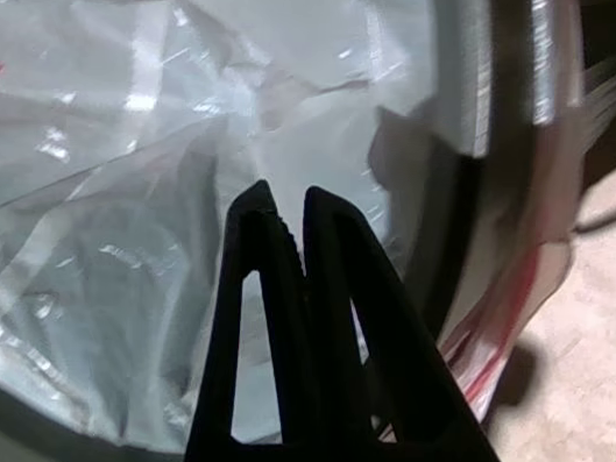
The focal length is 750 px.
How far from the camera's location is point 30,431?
8.77 inches

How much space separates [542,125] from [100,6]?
0.144 meters

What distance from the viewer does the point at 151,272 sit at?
21.9 cm

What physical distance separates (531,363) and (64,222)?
30.5 centimetres

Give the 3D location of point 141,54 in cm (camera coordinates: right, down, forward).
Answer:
(-5.1, -5.4, 22.7)

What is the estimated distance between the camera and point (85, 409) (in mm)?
218

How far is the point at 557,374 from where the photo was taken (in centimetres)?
43.5

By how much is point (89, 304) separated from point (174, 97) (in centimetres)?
6.8

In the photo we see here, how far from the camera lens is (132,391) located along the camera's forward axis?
0.699ft

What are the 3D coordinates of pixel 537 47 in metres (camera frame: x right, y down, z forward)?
(0.040, -0.032, 0.136)

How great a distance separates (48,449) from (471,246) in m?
0.146

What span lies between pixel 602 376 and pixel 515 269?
0.301 m

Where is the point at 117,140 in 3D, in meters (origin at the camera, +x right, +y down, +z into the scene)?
(-0.061, -0.029, 0.233)

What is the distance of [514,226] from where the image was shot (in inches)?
5.78

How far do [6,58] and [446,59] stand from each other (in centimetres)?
16.2

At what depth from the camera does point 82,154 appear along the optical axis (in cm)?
23.4

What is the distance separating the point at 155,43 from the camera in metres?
0.226

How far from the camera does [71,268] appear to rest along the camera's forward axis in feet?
0.741
